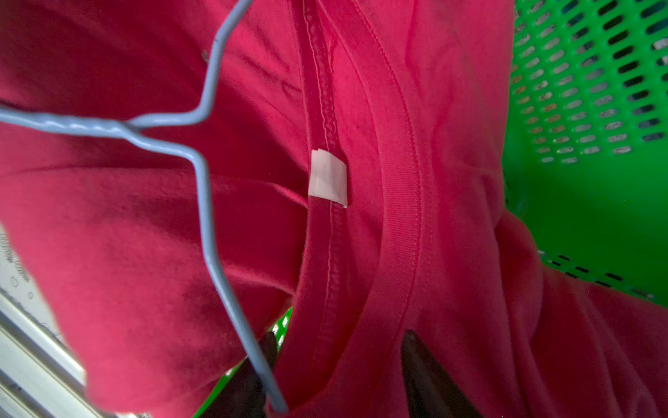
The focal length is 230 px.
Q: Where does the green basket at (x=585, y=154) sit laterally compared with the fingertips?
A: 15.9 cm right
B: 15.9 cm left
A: A: 15.9 cm right
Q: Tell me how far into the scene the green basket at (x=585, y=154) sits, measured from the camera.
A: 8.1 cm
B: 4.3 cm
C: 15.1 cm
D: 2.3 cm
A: C: 15.1 cm
